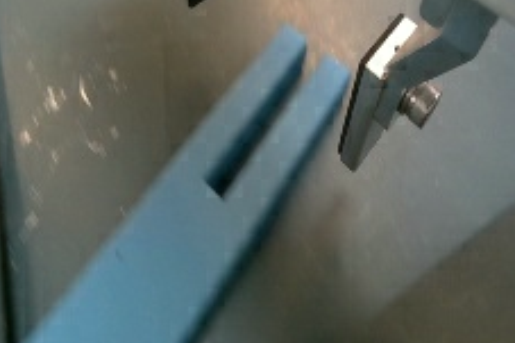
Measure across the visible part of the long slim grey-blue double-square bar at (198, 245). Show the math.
True span ≈ 4.0 cm
Opposite edges: (142, 200), (232, 273)
Span in the image = √((232 − 142)² + (273 − 200)²) = 116 px
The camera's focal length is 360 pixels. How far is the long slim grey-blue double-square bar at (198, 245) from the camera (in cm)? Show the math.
Distance from the camera = focal length × true span ÷ span in the image = 360 × 4.0 ÷ 116 = 12.4 cm
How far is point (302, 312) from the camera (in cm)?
13.3
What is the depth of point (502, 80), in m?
0.186
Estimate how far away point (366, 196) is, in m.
0.155
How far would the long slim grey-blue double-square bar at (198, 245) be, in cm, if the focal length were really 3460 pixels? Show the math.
Distance from the camera = focal length × true span ÷ span in the image = 3460 × 4.0 ÷ 116 = 119.3 cm
